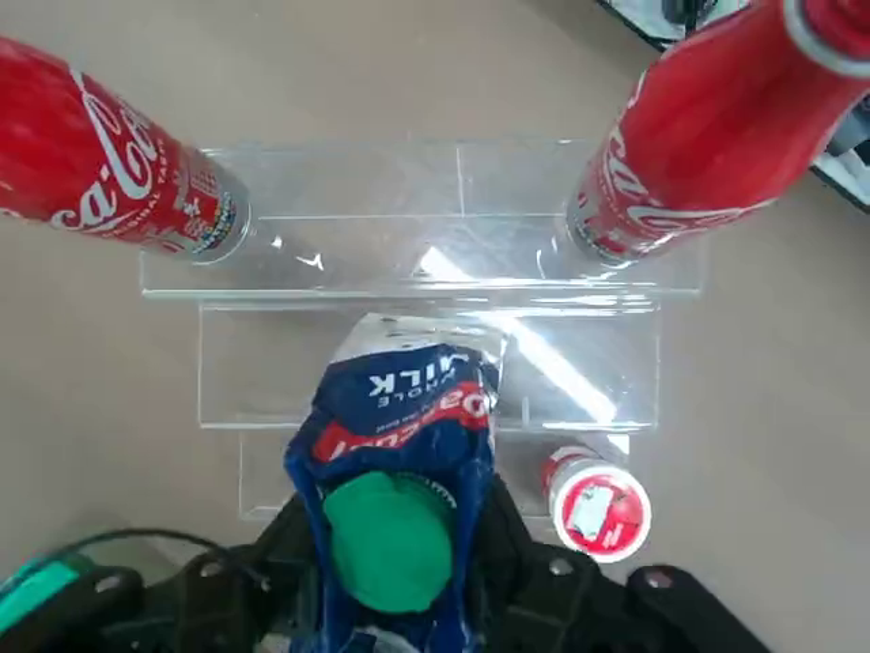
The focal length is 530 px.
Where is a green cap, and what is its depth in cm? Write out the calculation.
Location: (390, 520)
Opposite edges: (388, 475), (388, 612)
Apparent size = 612 - 475 = 137 px
Real size ≈ 2.8 cm
Depth = focal length · real size / apparent size = 530 · 2.8 / 137 = 10.8 cm
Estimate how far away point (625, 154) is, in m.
0.15
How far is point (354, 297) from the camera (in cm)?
26.7
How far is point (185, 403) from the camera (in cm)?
42.9
